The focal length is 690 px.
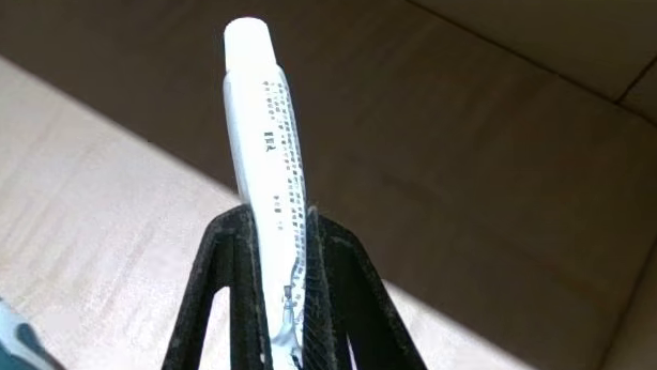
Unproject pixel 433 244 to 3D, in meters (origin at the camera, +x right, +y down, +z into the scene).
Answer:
(0.046, 0.027, 0.318)

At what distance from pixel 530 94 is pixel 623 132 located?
47 millimetres

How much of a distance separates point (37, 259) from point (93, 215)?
3.2 cm

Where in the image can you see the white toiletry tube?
(263, 142)

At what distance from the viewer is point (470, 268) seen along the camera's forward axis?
31.4 centimetres

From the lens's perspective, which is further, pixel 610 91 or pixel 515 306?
pixel 610 91

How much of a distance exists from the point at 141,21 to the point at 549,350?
0.250 meters

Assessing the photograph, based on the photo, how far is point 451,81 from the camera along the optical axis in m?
0.363

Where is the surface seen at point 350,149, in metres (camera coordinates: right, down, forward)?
(0.009, -0.017, 0.336)

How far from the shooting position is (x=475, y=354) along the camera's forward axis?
29.6 cm

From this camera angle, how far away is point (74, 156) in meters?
0.313

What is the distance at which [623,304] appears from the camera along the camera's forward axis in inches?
12.48

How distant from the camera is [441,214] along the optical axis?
326 millimetres

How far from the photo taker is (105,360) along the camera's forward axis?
26.9 cm

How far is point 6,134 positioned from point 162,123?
0.074 metres

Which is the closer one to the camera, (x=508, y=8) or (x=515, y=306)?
(x=515, y=306)

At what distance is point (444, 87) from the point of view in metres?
0.361
